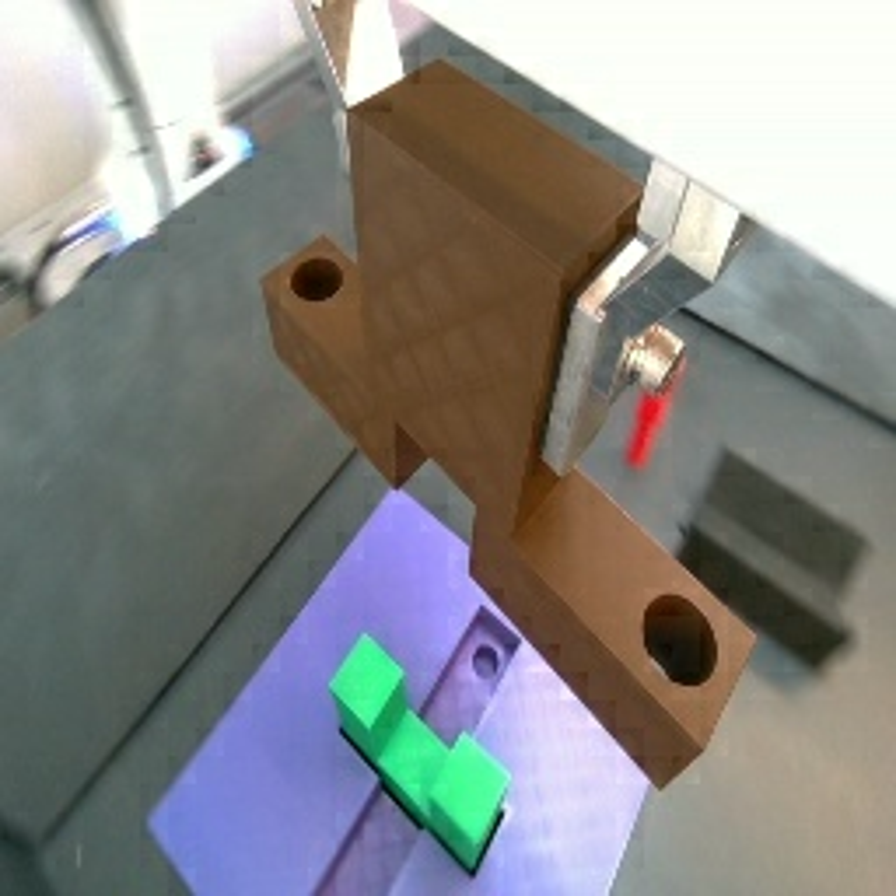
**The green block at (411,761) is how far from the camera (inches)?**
about 12.8 inches

